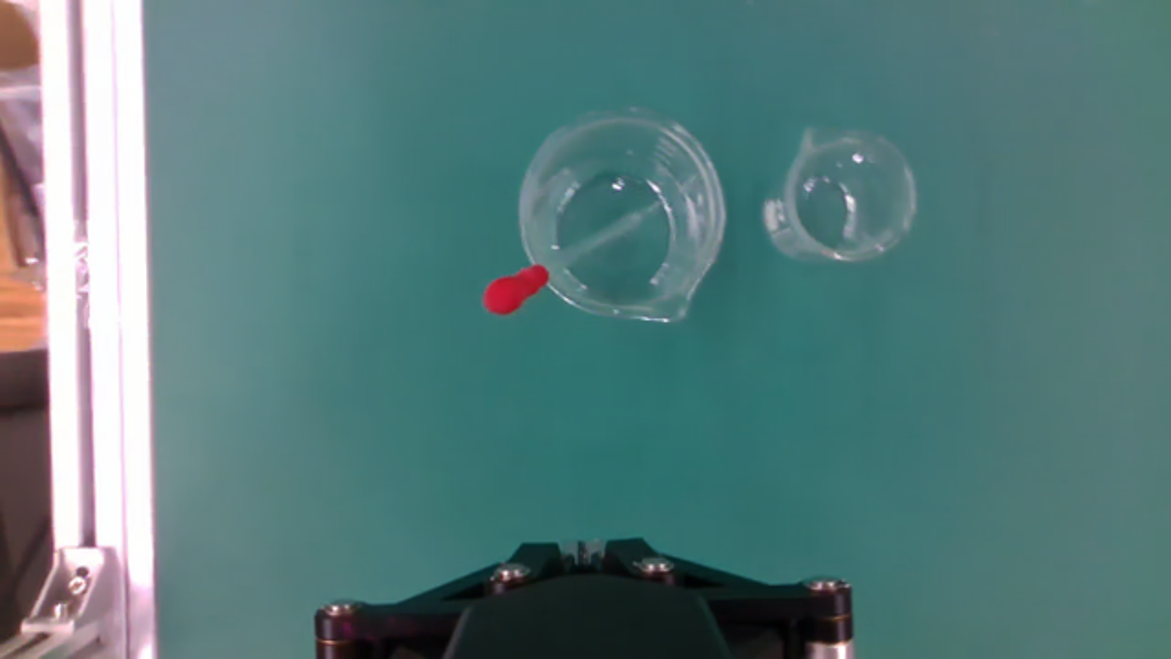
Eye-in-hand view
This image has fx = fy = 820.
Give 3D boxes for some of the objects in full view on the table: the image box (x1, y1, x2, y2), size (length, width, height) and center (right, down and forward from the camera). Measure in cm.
1. small glass beaker: [763, 130, 917, 262]; [8.7, 7.2, 5.9]; [13.6, -7.3, 42.6] cm

